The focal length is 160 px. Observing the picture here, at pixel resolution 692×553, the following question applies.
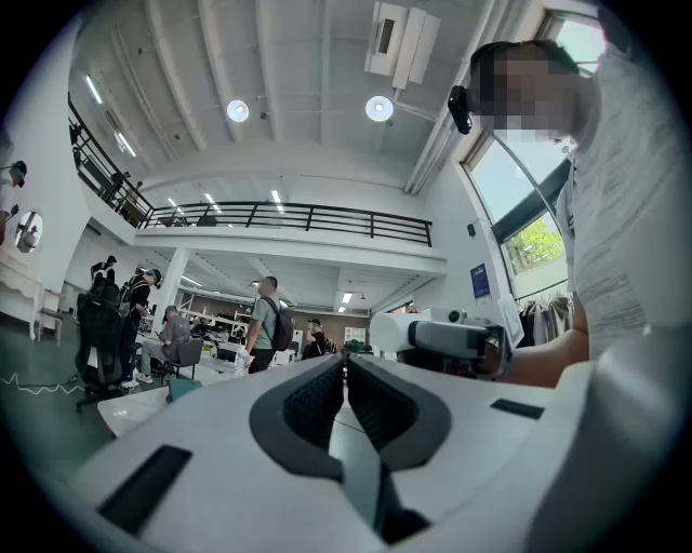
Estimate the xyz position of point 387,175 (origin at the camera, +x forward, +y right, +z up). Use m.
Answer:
(3.561, 1.020, 2.486)

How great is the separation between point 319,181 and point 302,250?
2088 mm

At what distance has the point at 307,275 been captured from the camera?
13.207ft

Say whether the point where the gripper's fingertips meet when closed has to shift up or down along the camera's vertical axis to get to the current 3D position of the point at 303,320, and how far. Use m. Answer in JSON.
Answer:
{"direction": "down", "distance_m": 1.824}

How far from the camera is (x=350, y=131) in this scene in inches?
126.89

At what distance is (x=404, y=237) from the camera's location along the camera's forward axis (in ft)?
10.31

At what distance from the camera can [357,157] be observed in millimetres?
3610

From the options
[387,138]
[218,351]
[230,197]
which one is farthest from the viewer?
[230,197]

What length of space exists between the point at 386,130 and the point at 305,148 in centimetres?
210.5

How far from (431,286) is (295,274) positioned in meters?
3.17

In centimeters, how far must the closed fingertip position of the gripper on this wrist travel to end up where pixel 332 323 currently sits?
698.6

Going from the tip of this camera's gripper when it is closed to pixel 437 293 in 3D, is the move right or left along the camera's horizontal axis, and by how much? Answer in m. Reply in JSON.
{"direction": "right", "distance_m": 1.746}

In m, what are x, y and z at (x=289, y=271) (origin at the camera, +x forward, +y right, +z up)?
(3.866, -1.383, 0.126)

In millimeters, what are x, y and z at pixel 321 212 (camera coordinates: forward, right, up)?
(3141, -487, 1304)

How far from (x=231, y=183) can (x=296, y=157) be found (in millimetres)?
3288

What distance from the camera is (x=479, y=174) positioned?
2219mm

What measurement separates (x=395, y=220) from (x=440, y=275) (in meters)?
1.45

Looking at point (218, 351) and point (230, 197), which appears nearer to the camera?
point (218, 351)

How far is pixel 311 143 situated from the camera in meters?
3.66

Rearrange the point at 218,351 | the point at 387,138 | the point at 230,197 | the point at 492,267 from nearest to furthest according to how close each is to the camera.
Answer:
the point at 492,267
the point at 218,351
the point at 387,138
the point at 230,197

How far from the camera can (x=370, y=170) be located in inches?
139.98

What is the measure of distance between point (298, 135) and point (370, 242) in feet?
12.49

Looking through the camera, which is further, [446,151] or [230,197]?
[230,197]

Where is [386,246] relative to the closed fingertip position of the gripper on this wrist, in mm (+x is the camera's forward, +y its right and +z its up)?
(2521, 664, 551)

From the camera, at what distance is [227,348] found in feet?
6.74

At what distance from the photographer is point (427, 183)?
3392 mm

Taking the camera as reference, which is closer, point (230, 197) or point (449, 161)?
point (449, 161)
